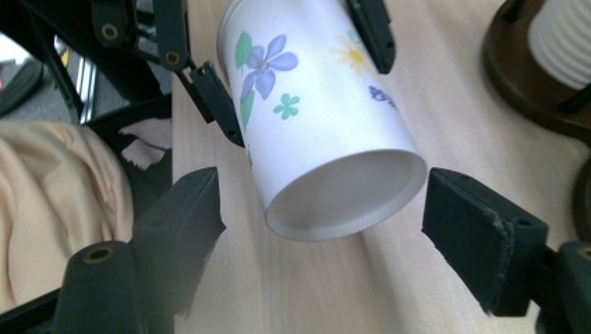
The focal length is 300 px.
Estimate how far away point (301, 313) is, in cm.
15.2
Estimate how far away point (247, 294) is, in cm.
16.1
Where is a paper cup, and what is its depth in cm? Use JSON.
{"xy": [339, 167], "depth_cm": 8.5}
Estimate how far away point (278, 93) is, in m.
0.089
